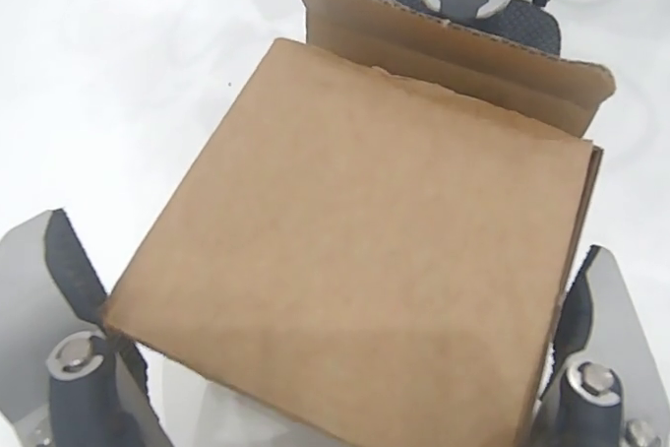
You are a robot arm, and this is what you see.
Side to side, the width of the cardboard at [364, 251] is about 84 millimeters.
